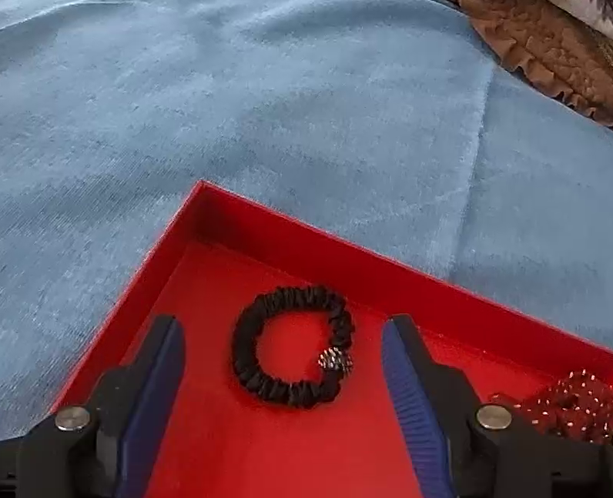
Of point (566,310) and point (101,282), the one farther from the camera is point (566,310).
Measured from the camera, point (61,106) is 25.0 cm away.
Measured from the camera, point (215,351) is 18.5 cm away.
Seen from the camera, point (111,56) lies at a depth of 28.8 cm.
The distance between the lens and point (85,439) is 7.6 cm.
